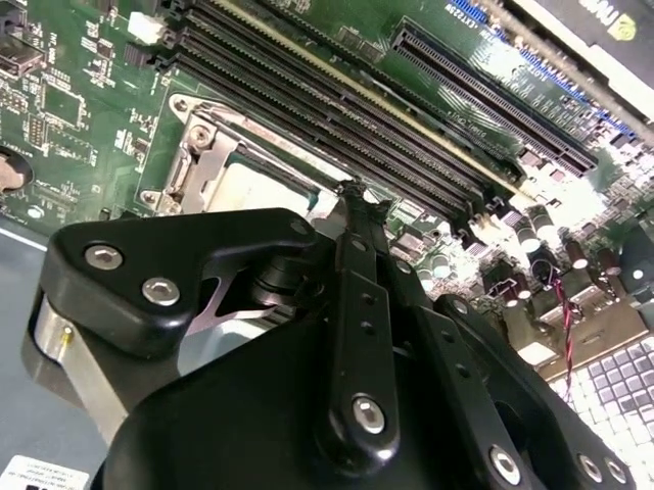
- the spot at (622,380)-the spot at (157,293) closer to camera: spot at (157,293)
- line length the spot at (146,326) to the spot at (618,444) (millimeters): 188
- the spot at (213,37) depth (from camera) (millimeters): 143
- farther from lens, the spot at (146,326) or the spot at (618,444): spot at (618,444)
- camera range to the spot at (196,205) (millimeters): 189
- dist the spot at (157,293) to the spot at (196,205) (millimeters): 124
